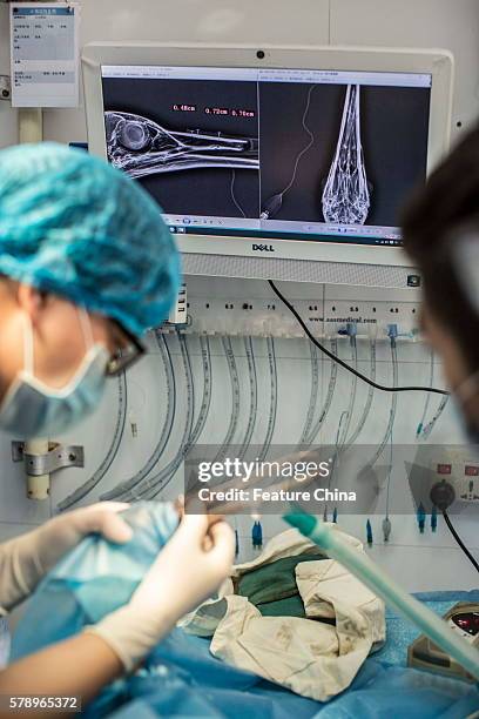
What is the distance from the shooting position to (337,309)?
7.92ft

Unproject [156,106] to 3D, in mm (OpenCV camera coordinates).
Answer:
(-206, -631, 2098)

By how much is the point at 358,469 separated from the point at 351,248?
68cm

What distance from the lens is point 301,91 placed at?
203 cm

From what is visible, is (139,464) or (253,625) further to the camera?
(139,464)

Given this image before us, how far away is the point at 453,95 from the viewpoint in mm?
2244

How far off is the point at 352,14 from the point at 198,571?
1664mm

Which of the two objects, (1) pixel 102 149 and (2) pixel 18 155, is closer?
(2) pixel 18 155

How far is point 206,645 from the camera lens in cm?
174

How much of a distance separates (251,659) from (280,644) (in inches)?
4.6

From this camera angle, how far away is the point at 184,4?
2318mm

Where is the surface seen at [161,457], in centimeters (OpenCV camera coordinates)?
(-23, 29, 253)

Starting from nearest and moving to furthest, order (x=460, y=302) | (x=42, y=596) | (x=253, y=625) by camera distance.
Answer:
(x=460, y=302) < (x=42, y=596) < (x=253, y=625)

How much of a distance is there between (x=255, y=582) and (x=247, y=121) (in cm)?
116

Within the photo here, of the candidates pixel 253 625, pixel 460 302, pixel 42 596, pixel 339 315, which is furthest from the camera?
pixel 339 315

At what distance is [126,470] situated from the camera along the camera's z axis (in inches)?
100

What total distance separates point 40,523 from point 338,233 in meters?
1.29

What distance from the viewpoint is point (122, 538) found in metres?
1.17

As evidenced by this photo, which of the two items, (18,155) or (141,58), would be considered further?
(141,58)

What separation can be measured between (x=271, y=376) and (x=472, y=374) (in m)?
1.58

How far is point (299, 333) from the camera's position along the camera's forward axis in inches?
95.3

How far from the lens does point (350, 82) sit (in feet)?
6.57

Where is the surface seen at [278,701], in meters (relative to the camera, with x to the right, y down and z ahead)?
(0.07, 0.63, 1.55)
